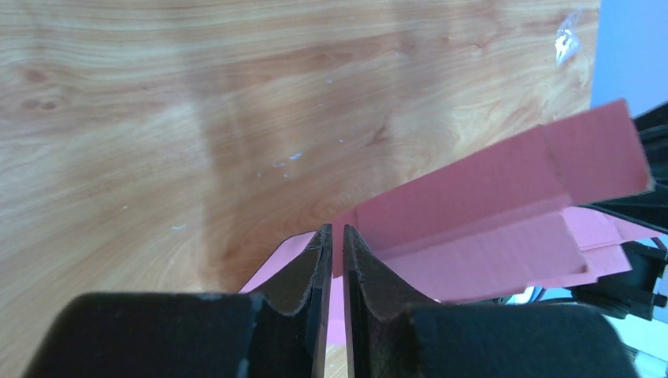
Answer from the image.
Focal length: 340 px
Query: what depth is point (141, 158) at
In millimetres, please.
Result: about 159 mm
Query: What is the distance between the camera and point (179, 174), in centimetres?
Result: about 17.2 cm
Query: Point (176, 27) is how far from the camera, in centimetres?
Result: about 15.8 cm
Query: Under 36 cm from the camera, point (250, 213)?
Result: yes
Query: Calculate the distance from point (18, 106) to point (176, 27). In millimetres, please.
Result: about 71 mm
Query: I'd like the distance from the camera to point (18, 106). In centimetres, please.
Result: about 12.9 cm
